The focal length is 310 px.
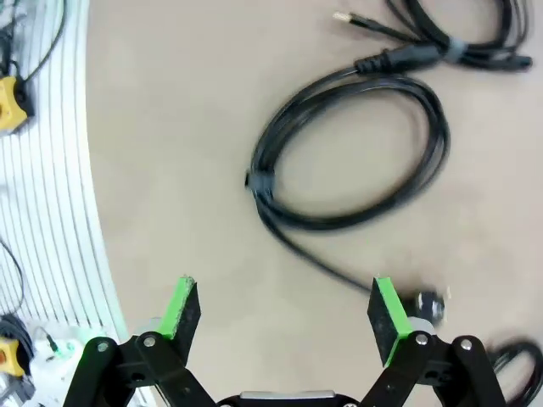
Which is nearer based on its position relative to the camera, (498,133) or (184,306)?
(184,306)

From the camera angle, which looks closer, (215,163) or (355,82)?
(355,82)

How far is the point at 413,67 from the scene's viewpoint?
0.609 feet

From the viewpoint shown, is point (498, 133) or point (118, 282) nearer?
point (498, 133)

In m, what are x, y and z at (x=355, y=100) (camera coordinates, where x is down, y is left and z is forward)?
(-0.081, -0.059, 0.206)

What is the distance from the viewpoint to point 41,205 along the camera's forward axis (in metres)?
0.410

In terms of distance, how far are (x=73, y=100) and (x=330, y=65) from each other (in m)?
0.390

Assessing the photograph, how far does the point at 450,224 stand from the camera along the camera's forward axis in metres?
0.220

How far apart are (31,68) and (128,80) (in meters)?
0.360

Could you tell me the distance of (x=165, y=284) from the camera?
251mm

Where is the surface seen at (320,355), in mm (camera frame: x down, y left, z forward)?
(130, -42, 254)

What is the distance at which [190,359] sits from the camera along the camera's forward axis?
26.6cm

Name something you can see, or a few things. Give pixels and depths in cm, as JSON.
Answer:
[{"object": "ribbed white floor strip", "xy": [51, 213], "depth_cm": 41.1}]

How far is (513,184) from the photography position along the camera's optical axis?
0.207 metres

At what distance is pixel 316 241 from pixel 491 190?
0.157 m

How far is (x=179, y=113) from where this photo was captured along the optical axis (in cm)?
21.9

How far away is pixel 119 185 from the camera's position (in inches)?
9.29

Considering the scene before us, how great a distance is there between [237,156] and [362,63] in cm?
11.2
